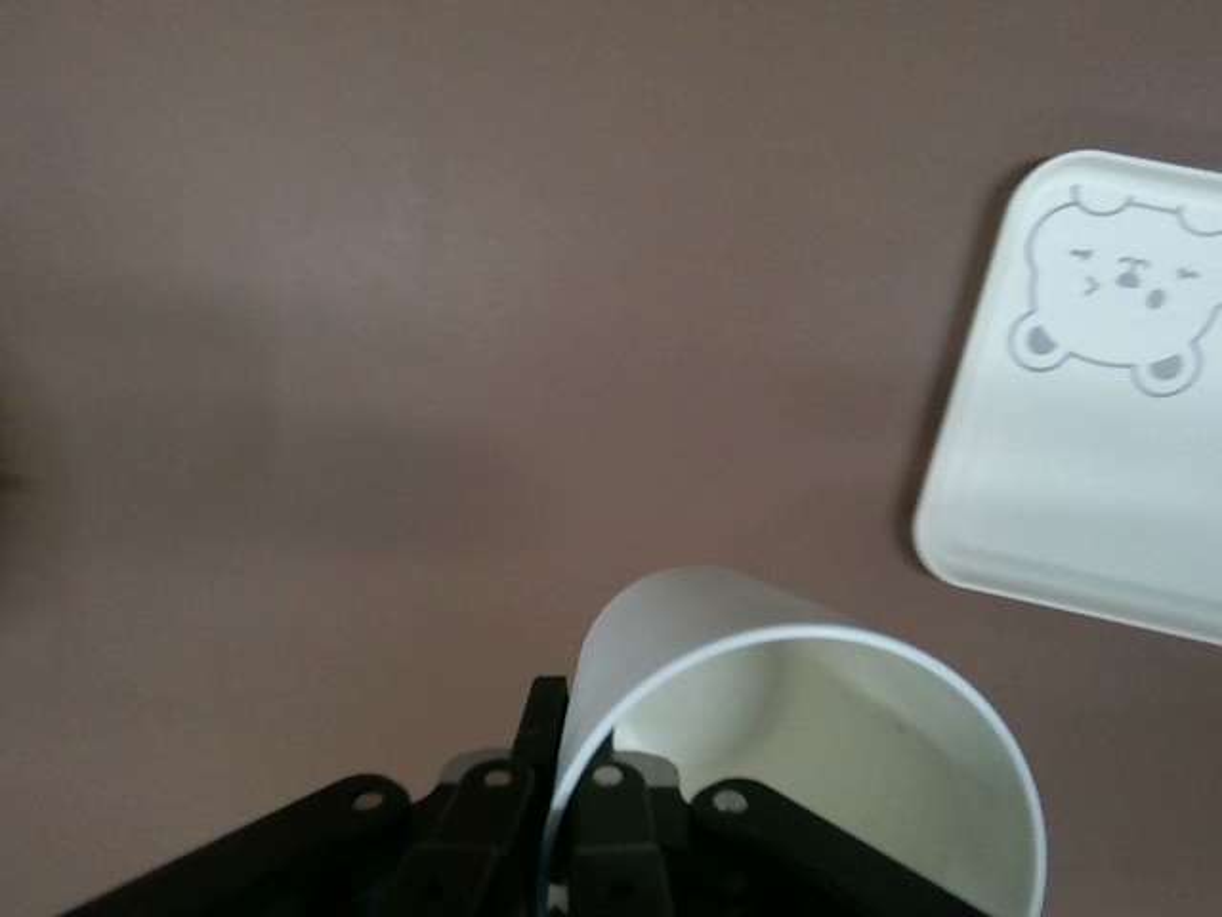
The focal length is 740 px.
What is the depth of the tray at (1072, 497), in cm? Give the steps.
Physical span ~ 22.2 cm
Edge pixels: (1062, 608), (1151, 164)
Span in pixels = sqrt((1151 - 1062)**2 + (608 - 164)**2) = 453 px
Depth = focal length * physical span / span in pixels = 740 * 22.2 / 453 = 36.3 cm
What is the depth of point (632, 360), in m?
0.397
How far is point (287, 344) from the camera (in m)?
0.416
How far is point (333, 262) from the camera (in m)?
0.405
